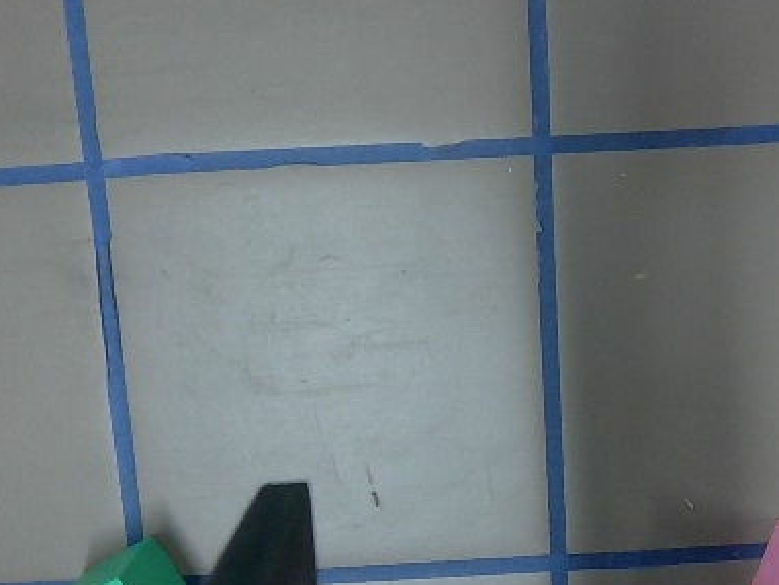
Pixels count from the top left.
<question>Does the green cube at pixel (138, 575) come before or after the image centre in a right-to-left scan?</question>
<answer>after</answer>
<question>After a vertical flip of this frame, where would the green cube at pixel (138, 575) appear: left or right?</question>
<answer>left</answer>
